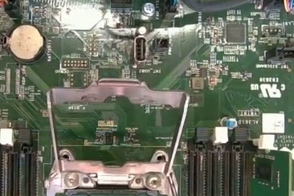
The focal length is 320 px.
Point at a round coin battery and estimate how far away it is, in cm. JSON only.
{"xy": [27, 42], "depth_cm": 18.1}
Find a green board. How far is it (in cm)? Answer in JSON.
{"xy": [233, 67], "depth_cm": 18.6}
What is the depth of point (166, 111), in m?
0.186
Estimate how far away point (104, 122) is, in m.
0.186
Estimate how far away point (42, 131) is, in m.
0.186
